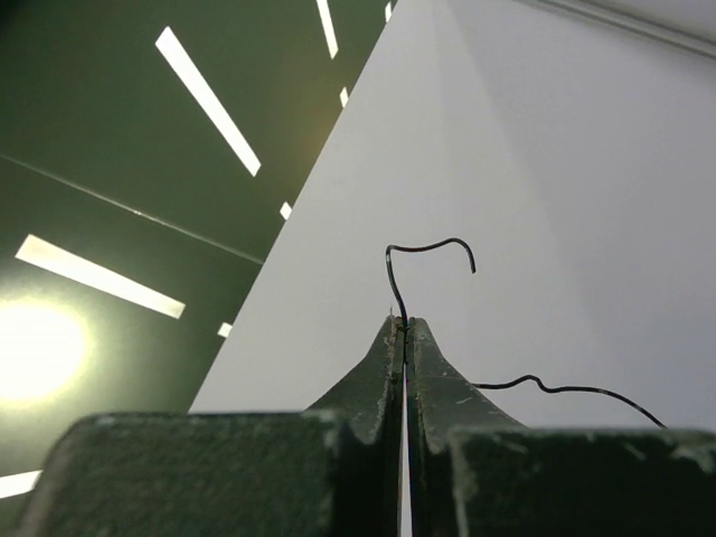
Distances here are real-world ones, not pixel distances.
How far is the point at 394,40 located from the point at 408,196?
0.315 metres

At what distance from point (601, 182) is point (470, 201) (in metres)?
0.225

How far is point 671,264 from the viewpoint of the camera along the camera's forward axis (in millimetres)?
731

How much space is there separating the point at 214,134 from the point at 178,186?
140 millimetres

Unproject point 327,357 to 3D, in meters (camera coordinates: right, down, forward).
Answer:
(-0.046, 0.139, 0.764)

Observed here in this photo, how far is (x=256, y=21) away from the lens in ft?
3.894

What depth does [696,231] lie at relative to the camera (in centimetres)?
73.8

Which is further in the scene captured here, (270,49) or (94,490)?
(270,49)

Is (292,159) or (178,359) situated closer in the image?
(178,359)

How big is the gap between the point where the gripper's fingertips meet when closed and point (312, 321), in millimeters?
642

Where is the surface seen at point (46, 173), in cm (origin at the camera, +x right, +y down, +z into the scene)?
(-67.4, -20.6, 111.6)

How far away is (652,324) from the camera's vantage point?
713mm

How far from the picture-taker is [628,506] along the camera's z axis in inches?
1.15

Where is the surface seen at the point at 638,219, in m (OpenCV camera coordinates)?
(0.465, -0.081, 0.755)

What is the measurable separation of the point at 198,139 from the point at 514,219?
0.720 m

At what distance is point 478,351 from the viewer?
0.737m

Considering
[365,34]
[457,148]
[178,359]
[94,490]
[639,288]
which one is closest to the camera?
[94,490]

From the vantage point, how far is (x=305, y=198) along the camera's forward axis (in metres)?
0.838

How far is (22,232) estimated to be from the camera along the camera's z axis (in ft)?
3.557

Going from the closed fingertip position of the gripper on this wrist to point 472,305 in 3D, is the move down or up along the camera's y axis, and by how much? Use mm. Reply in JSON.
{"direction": "down", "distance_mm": 40}

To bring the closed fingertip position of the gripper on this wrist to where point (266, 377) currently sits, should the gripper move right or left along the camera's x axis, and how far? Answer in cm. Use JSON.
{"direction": "left", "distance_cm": 15.4}

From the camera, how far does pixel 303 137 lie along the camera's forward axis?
1098mm

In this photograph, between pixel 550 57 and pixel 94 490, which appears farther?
pixel 550 57

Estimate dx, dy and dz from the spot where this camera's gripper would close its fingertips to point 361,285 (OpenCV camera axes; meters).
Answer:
(-0.007, 0.009, 0.639)

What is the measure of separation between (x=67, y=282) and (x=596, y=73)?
3.648 ft

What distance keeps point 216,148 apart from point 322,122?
0.788ft

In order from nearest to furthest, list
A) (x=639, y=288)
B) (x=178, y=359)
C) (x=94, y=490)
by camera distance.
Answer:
(x=94, y=490) → (x=639, y=288) → (x=178, y=359)
